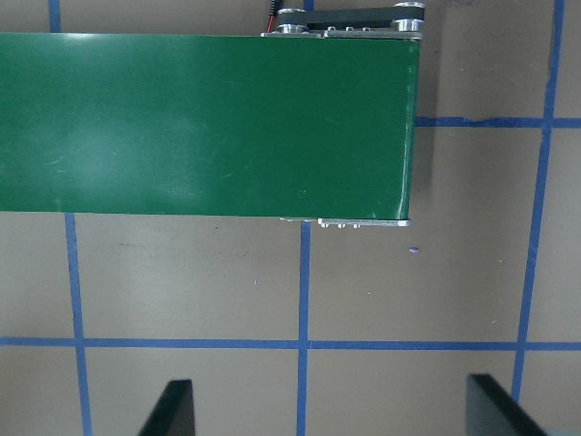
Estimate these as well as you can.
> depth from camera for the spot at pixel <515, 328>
0.484 metres.
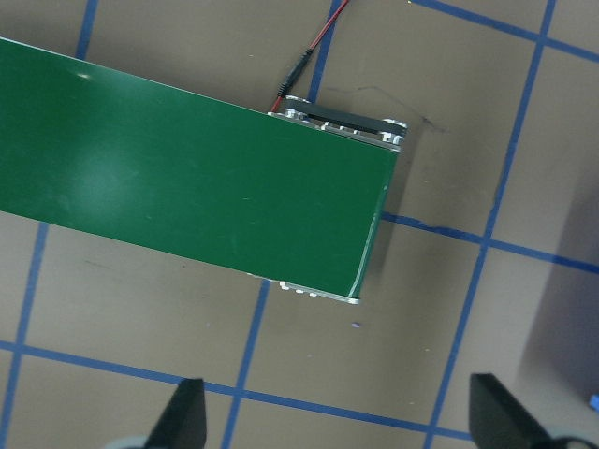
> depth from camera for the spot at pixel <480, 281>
0.514 metres.
